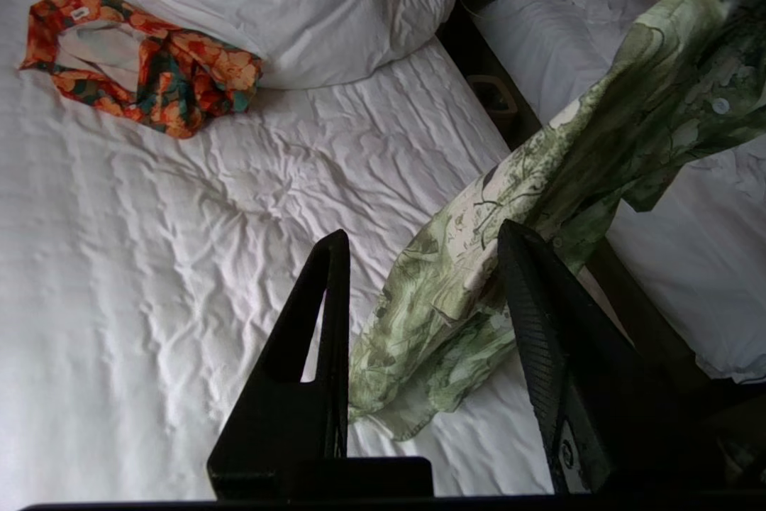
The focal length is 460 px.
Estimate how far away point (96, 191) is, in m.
0.804
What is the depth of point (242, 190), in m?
0.895
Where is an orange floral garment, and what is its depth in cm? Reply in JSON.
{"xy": [198, 77], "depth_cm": 89.5}
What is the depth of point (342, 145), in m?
1.019
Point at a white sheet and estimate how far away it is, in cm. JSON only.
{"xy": [123, 236], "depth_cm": 77.4}
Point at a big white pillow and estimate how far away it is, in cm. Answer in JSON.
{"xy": [321, 41], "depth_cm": 101.7}
